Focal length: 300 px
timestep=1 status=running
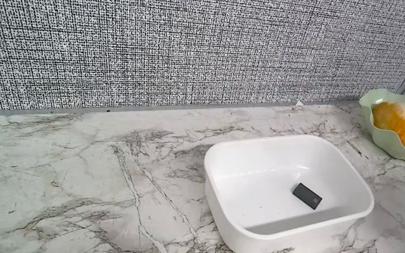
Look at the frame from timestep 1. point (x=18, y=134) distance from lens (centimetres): 46.4
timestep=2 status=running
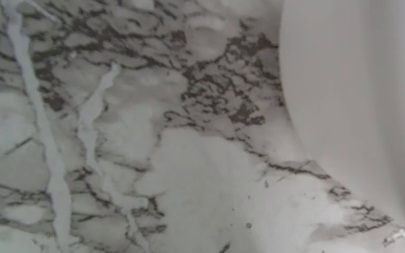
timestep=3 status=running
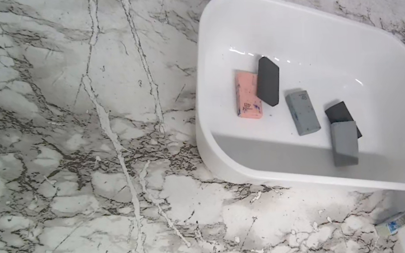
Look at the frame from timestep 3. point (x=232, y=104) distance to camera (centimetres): 30.2
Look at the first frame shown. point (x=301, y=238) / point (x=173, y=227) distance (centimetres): 16.9
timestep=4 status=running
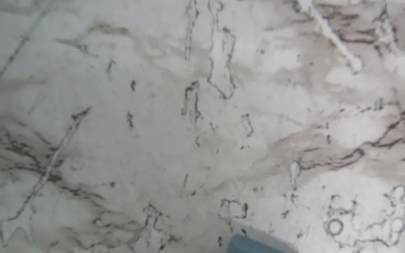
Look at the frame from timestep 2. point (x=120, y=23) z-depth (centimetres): 6.8
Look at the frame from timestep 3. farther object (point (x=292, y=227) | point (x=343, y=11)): point (x=343, y=11)
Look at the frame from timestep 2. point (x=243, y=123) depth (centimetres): 7.2
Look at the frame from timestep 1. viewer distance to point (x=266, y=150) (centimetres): 47.5
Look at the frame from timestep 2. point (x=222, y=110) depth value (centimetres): 7.1
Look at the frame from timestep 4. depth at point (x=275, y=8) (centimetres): 8.2
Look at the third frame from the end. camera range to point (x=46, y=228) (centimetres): 7.1
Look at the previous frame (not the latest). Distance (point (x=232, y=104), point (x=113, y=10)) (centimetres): 14.1
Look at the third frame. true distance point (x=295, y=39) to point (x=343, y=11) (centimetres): 13.6
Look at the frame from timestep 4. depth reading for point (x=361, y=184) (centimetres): 8.3
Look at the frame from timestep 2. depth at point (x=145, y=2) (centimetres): 6.8
